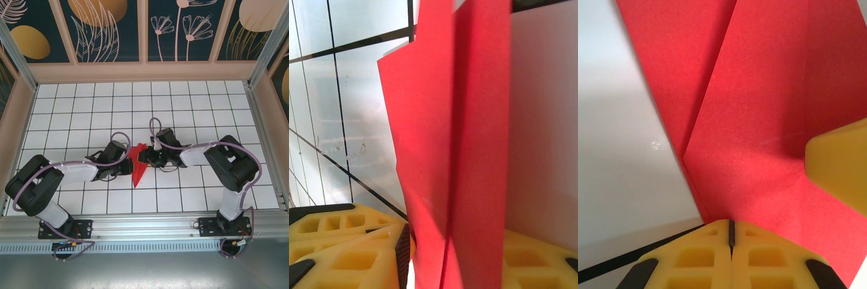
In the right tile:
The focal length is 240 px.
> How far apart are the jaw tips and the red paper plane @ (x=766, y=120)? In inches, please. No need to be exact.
2in.
